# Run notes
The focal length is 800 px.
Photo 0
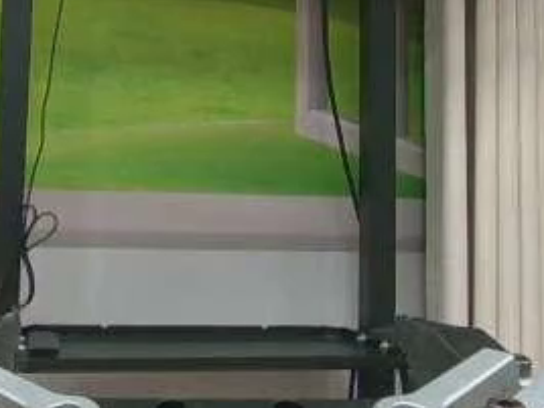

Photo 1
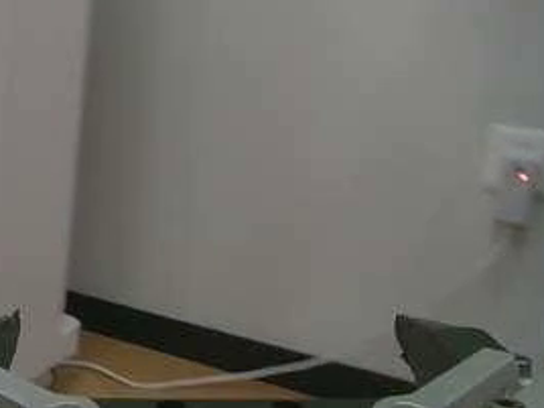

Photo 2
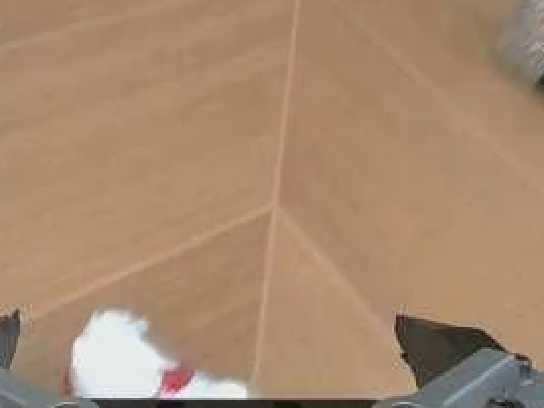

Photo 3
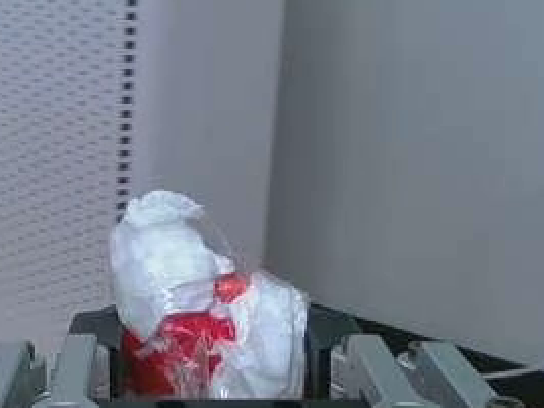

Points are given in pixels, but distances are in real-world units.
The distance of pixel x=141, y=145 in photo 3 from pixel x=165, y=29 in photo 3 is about 0.12 metres.
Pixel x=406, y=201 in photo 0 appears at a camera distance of 1.29 metres.
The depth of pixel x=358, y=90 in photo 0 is 1.27 metres.
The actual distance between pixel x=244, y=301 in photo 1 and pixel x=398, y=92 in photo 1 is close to 0.39 metres.
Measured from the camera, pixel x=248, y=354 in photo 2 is 0.31 metres away.
